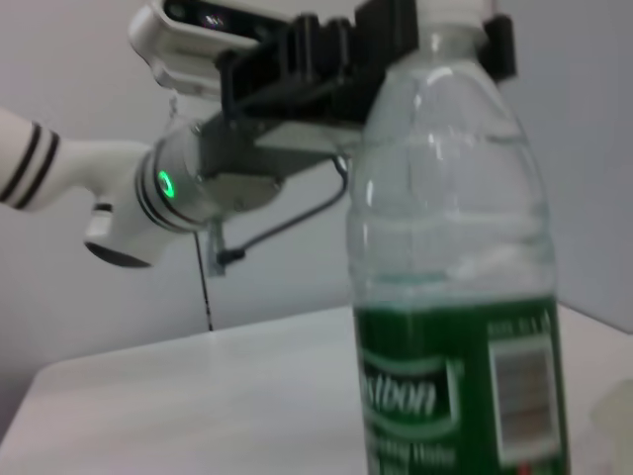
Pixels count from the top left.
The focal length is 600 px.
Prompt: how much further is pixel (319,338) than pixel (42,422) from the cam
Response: Seen from the camera, pixel (319,338) lies further off than pixel (42,422) by about 13.4 centimeters.

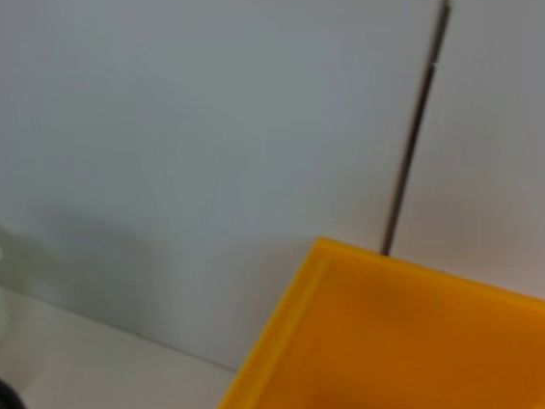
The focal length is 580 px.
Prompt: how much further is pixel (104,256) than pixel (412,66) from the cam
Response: Seen from the camera, pixel (104,256) lies further off than pixel (412,66) by about 12.5 centimeters.

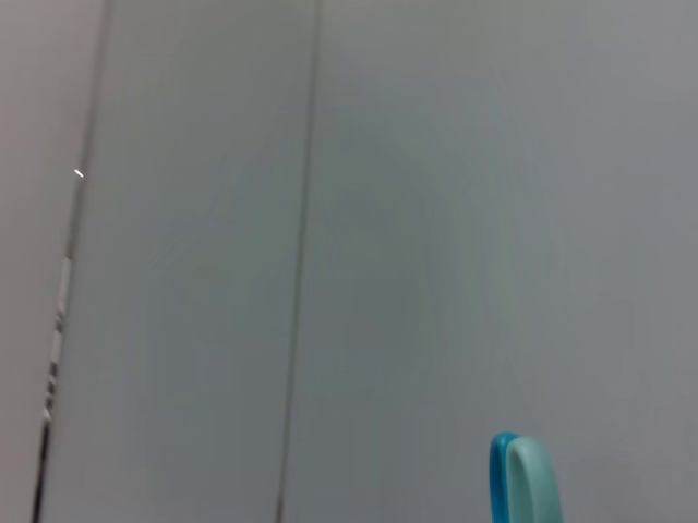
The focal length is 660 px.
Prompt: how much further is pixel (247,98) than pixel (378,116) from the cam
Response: Seen from the camera, pixel (247,98) lies further off than pixel (378,116) by about 11.4 centimeters.

